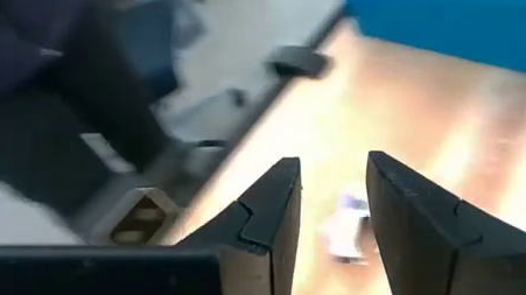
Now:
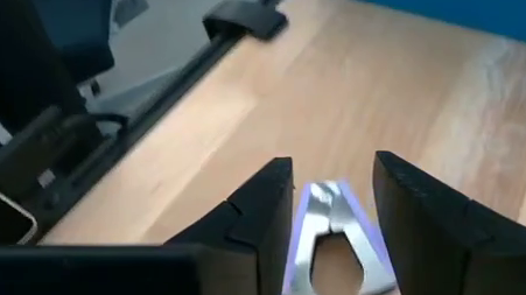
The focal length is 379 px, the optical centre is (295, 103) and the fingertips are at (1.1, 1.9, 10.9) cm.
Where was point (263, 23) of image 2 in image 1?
[314, 66]
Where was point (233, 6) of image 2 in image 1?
[291, 53]
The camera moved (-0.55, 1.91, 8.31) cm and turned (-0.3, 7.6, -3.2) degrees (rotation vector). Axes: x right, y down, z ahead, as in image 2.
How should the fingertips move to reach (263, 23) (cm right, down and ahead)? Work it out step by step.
In image 1: (314, 66)
Lens distortion: small
Without the rotation = (314, 66) rotated by (0.3, -7.6, 3.2) degrees = (266, 64)
Disparity in y = 64 - 23 = 41 px
Pixels from centre = 64 - 103 = -39 px
Depth = (focal length × move down - pixels from centre × move ahead) / disparity = (379 × 1.91 - (-39) × 8.31) / 41 = (723.89 - (-324.09)) / 41 = 1047.98 / 41 = 25.6 cm
Right of the camera = (x - centre x) × depth / focal length = (263 - 295) × 25.6 / 379 = -2.2 cm
Down from the camera = (y - centre y) × depth / focal length = (23 - 103) × 25.6 / 379 = -5.4 cm
Offset = (right, down, depth) - fingertips = (-2.2, -5.4, 25.6) - (1.1, 1.9, 10.9) = (-3.3, -7.3, 14.7) cm
Between the fingers? no
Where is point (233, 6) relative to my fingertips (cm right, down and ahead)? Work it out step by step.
In image 1: (291, 53)
Lens distortion: small
Without the rotation = (291, 53) rotated by (0.3, -7.6, 3.2) degrees = (243, 49)
Disparity in y = 49 - 6 = 43 px
Pixels from centre = 49 - 103 = -54 px
Depth = (focal length × move down - pixels from centre × move ahead) / disparity = (379 × 1.91 - (-54) × 8.31) / 43 = (723.89 - (-448.74)) / 43 = 1172.63 / 43 = 27.3 cm
Right of the camera = (x - centre x) × depth / focal length = (233 - 295) × 27.3 / 379 = -4.5 cm
Down from the camera = (y - centre y) × depth / focal length = (6 - 103) × 27.3 / 379 = -7.0 cm
Offset = (right, down, depth) - fingertips = (-4.5, -7.0, 27.3) - (1.1, 1.9, 10.9) = (-5.6, -8.9, 16.4) cm
Between the fingers? no
